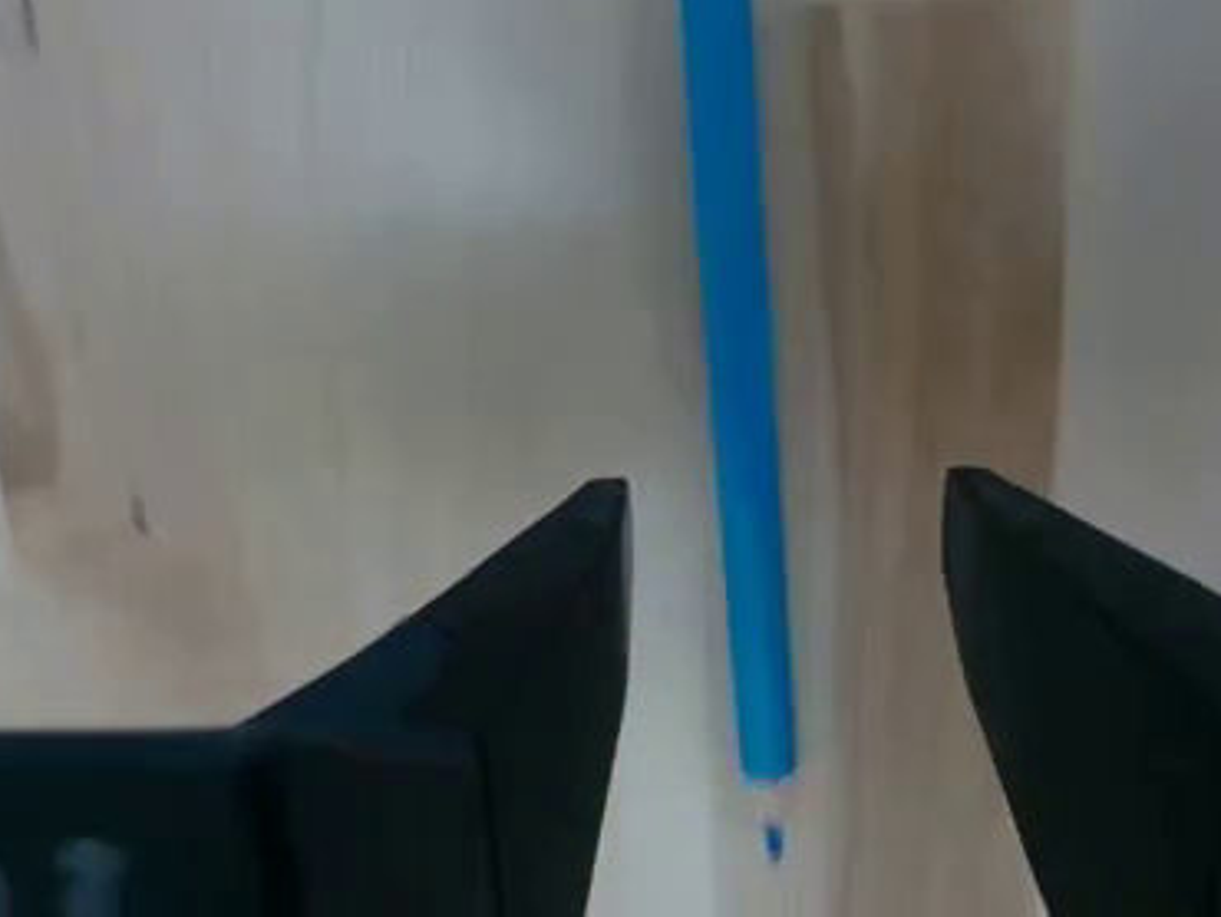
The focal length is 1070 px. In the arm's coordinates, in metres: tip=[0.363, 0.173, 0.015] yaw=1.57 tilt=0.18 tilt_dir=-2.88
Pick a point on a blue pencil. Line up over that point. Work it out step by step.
Blue pencil: at (717, 255)
Going straight down, the gripper lands at: (777, 468)
Error right in the picture ≈ -0.007 m
Error up in the picture ≈ 0.026 m
Picture right, in the arm's axes = (cos(yaw), sin(yaw)) = (cos(1.57), sin(1.57)) = (0.001, 1.000)
Picture up, in the arm's axes = (-sin(yaw), cos(yaw)) = (-1.000, 0.001)
Move = error right × picture right + error up × picture up = -0.007 × (0.001, 1.000) + 0.026 × (-1.000, 0.001) = (-0.026, -0.007) m
New position = tip + move = (0.363, 0.173) + (-0.026, -0.007) = (0.337, 0.166) m
Distance to move = √((-0.026)² + (-0.007)²) = 0.027 m
Already lined up (within 0.02 m)? 0.027 ≥ 0.02, so no
